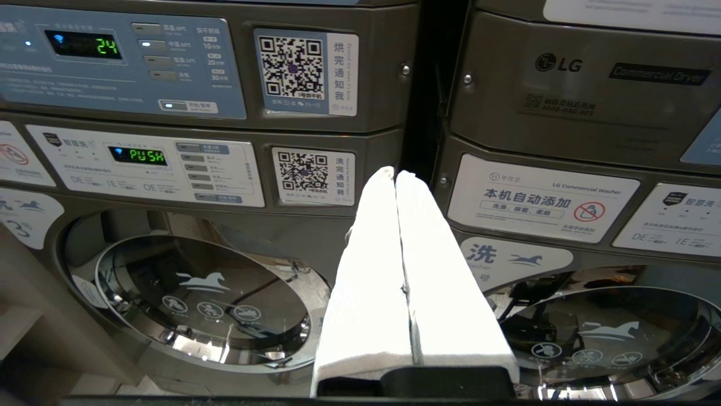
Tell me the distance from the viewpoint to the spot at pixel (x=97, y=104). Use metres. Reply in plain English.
The camera sees the spot at pixel (x=97, y=104) at a depth of 0.407 metres.

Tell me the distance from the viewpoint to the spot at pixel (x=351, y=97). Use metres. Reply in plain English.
The photo places the spot at pixel (x=351, y=97) at a depth of 0.387 metres.

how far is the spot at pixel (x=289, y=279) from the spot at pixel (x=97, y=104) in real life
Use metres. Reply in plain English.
The vector from the spot at pixel (x=97, y=104) to the spot at pixel (x=289, y=279) has a length of 0.368 metres.

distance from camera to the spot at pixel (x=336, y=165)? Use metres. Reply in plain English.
Seen from the camera, the spot at pixel (x=336, y=165) lies at a depth of 0.452 metres.

